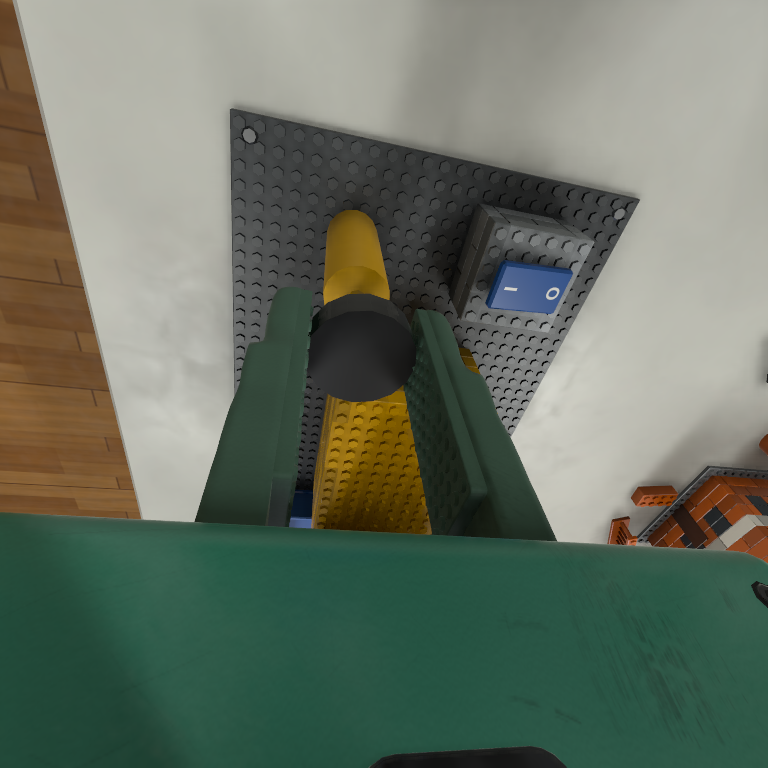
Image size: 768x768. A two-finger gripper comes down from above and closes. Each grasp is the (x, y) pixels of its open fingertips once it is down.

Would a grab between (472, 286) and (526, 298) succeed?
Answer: No

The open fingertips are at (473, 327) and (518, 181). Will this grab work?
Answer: Yes

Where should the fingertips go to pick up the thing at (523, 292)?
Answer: [[479, 337], [553, 175]]

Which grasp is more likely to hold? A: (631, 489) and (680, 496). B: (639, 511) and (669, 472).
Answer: B

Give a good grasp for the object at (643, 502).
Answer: [[641, 511], [661, 472]]

